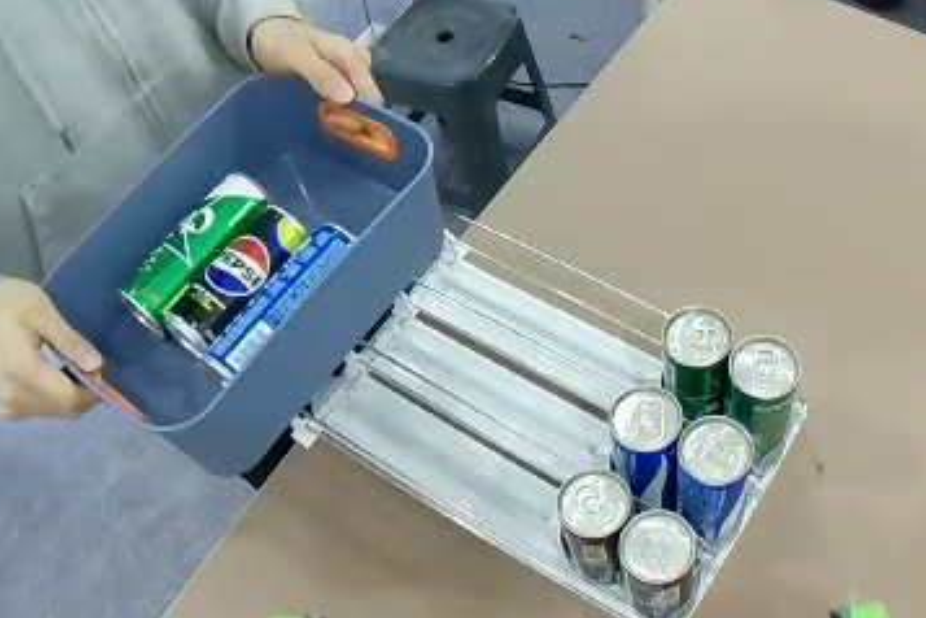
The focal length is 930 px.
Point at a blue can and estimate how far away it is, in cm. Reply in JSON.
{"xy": [714, 453], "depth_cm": 62.2}
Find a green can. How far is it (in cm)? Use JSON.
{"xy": [234, 201], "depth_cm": 71.7}
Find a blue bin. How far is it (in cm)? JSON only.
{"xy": [351, 167], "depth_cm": 76.7}
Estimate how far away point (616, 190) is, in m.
0.927
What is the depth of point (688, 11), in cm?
107.0
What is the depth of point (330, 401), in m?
0.818
